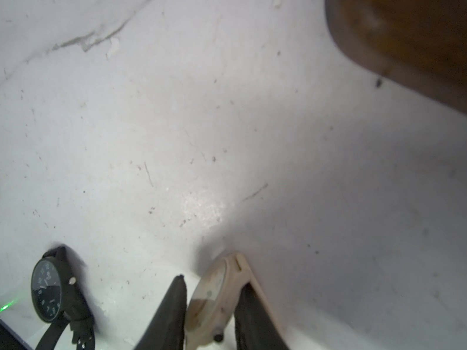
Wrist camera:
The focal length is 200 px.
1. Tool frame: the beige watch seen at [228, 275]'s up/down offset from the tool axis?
up: 18 millimetres
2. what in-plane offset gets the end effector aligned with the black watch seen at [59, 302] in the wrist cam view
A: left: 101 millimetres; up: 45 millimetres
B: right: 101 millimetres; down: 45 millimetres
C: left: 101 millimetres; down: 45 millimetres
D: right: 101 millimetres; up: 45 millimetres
C: left: 101 millimetres; down: 45 millimetres
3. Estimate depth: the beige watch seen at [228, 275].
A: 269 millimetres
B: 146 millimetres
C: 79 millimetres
C: 79 millimetres
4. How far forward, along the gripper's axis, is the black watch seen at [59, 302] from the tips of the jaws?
19 millimetres
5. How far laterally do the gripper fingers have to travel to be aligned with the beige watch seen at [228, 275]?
right: 8 millimetres
